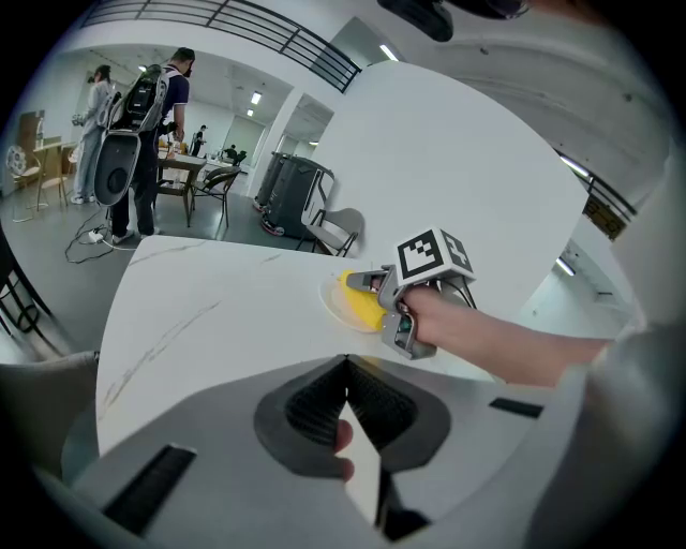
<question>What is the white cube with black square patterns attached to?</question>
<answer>A hand-held gripper</answer>
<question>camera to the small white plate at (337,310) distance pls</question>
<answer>roughly 297 millimeters</answer>
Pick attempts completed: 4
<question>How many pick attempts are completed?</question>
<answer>4 attempts</answer>
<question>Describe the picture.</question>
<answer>A fisheye view over a white table shows a hand-held gripper holding a yellow object at a plate, with people, chairs and tables in a bright room behind.</answer>
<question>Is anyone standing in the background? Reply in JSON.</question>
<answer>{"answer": "yes"}</answer>
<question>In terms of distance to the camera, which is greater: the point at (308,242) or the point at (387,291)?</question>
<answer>the point at (308,242)</answer>
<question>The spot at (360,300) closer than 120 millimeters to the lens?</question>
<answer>no</answer>
